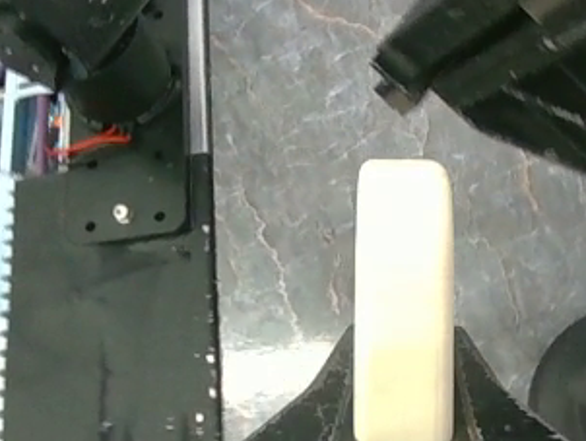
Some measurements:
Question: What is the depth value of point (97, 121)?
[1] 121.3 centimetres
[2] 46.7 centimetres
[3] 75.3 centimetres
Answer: 2

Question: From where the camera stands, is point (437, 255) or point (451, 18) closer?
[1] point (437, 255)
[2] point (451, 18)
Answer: 1

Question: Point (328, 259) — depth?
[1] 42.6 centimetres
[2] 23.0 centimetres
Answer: 1

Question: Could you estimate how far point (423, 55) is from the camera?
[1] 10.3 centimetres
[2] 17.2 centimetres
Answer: 2

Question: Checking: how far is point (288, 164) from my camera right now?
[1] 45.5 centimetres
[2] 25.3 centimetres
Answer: 1

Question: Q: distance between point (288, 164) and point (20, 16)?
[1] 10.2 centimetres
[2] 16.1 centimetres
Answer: 2

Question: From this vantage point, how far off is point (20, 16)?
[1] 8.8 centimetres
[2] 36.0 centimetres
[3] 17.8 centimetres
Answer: 2

